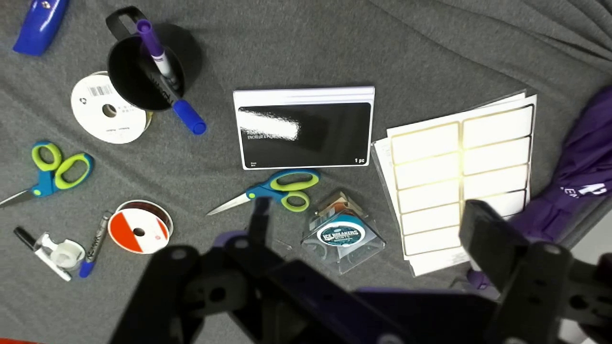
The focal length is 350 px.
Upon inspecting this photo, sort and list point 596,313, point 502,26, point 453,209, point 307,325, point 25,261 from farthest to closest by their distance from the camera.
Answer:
point 25,261 → point 453,209 → point 502,26 → point 596,313 → point 307,325

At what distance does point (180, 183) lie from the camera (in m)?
0.568

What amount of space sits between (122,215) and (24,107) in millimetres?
210

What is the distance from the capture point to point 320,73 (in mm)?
476

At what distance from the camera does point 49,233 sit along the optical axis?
2.065 feet

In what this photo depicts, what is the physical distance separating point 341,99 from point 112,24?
282 mm

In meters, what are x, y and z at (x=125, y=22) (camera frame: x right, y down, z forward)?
(-0.188, -0.157, 0.365)

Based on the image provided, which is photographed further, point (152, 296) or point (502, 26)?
point (502, 26)

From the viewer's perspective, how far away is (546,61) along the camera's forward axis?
46.9cm

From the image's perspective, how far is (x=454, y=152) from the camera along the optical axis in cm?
54.2

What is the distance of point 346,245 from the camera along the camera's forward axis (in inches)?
22.08

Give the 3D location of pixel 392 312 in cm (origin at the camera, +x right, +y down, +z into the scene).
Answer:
(2.1, 3.5, 8.7)

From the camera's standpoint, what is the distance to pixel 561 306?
83 millimetres

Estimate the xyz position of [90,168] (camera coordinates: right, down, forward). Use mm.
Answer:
(-341, -8, 554)

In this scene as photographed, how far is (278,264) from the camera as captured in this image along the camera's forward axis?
0.100 meters

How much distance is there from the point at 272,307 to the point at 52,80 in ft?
1.792

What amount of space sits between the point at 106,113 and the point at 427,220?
1.752 ft

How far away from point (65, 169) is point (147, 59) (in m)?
0.279

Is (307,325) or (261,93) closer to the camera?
(307,325)

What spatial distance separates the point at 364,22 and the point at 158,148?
0.349 m

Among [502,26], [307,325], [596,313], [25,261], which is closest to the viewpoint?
[307,325]

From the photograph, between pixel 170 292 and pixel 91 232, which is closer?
pixel 170 292

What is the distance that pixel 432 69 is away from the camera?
1.564 feet
